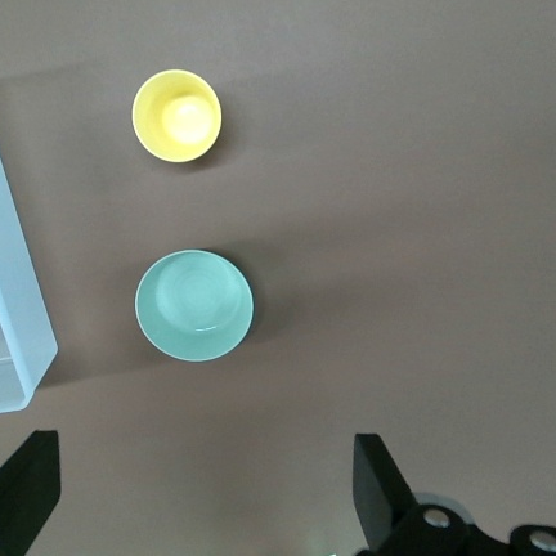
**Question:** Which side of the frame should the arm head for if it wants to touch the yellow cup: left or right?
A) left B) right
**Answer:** A

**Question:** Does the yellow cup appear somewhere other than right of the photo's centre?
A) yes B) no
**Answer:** A

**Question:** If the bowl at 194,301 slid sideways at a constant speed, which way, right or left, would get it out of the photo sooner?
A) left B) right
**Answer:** A

